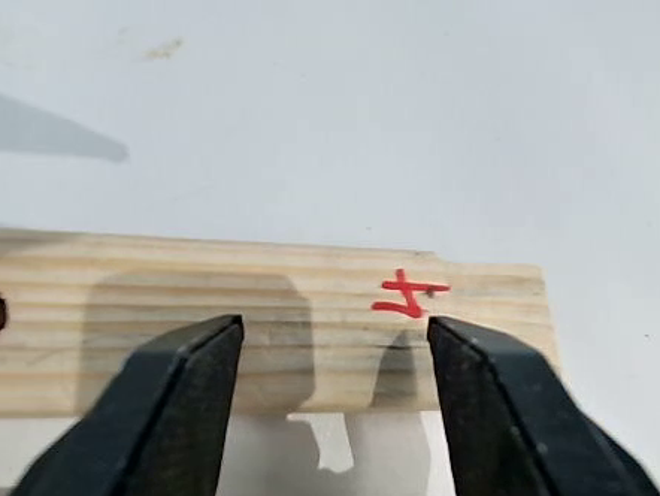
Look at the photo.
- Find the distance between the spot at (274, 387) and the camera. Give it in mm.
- 105 millimetres
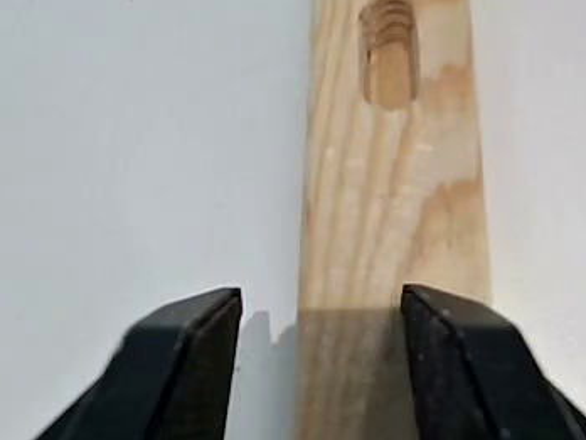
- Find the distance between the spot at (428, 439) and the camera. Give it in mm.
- 77 millimetres
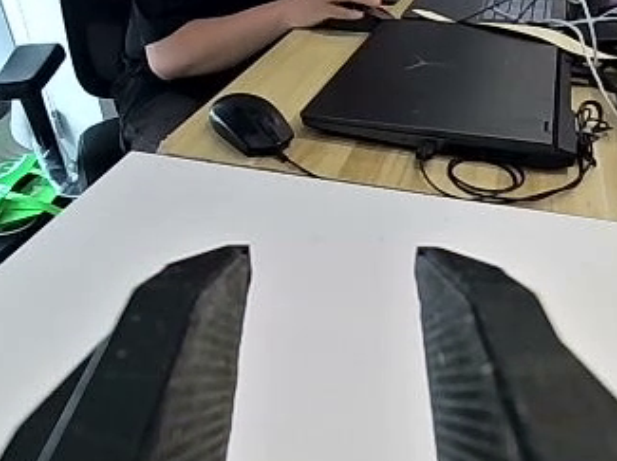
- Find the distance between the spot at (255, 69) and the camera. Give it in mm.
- 759 millimetres
